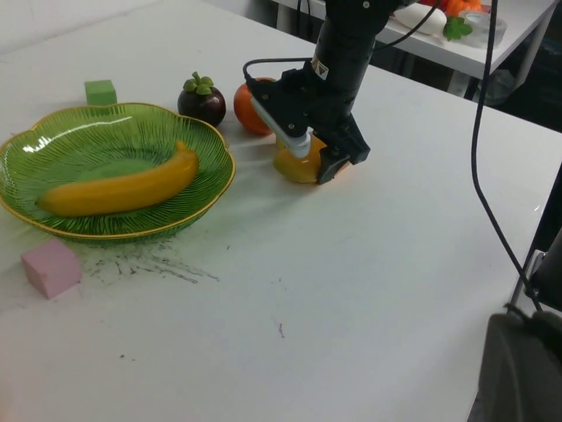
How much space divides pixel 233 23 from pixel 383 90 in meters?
0.331

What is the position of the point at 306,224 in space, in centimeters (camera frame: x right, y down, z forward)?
(2.9, 1.5, 59.2)

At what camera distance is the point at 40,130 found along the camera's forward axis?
2.018ft

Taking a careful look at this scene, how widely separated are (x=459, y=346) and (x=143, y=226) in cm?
33.3

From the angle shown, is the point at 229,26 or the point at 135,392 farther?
the point at 229,26

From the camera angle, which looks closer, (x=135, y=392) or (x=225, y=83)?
(x=135, y=392)

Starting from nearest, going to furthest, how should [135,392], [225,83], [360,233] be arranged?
[135,392] < [360,233] < [225,83]

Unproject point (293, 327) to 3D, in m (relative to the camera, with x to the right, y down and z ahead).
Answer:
(0.012, 0.107, 0.482)

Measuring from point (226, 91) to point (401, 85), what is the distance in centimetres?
30.1

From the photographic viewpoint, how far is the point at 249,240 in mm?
565

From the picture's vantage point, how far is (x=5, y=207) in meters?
0.518

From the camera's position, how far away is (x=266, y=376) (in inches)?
17.44

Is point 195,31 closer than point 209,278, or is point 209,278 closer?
point 209,278

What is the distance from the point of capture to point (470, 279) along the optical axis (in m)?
0.547

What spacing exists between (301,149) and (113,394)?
311mm

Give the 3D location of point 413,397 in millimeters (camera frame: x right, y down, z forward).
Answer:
(111, 157, 437)

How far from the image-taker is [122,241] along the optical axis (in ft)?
1.711

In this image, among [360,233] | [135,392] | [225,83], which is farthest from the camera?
[225,83]

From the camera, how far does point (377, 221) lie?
0.609 meters

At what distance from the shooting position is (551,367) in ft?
0.295

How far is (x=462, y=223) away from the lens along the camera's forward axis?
24.34 inches

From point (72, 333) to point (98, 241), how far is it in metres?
0.094

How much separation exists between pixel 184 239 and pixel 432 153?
377mm
